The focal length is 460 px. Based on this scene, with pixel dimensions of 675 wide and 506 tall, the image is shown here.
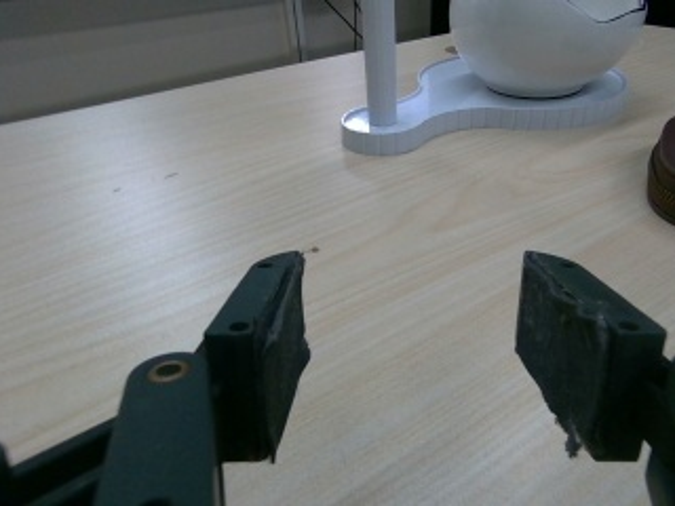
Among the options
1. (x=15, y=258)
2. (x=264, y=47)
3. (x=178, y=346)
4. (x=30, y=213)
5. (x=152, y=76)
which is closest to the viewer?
(x=178, y=346)

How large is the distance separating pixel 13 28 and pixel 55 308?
1561mm

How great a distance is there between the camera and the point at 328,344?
171 mm

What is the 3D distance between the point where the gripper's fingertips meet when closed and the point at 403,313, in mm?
70

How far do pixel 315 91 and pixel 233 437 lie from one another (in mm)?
391

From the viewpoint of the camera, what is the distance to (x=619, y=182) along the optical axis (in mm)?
249

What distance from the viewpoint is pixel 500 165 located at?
276 mm

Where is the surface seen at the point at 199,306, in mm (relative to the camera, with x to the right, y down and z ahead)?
(-56, 22, 194)

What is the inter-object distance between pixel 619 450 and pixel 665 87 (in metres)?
0.421

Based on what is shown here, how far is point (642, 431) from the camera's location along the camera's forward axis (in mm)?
68

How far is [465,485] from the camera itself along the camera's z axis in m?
0.124

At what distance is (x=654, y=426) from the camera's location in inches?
2.54

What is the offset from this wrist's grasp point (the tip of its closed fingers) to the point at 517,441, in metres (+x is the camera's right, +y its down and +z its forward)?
(0.035, 0.049, 0.020)

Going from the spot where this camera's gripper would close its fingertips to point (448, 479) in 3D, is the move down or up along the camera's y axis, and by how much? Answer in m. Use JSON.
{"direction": "down", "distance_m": 0.056}

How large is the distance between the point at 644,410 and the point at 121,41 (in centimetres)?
176.2

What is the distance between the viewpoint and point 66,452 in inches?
2.51

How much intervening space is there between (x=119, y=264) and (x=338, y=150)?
0.155m

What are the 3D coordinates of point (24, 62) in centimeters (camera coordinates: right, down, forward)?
(-91.9, -56.4, 142.4)

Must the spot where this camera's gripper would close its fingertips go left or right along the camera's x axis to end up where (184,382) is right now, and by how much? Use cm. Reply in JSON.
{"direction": "left", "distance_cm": 4.1}

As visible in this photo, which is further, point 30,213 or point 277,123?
point 277,123

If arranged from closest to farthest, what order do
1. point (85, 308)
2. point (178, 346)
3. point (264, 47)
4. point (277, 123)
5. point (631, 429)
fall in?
point (631, 429) → point (178, 346) → point (85, 308) → point (277, 123) → point (264, 47)

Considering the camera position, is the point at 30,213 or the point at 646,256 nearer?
the point at 646,256

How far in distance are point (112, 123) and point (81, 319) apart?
10.07 inches

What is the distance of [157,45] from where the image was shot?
1561mm

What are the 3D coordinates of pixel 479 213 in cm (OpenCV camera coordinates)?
(7.5, -2.0, 23.5)

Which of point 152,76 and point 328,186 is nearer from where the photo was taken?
point 328,186

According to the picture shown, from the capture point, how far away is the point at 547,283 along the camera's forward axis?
8.6 cm
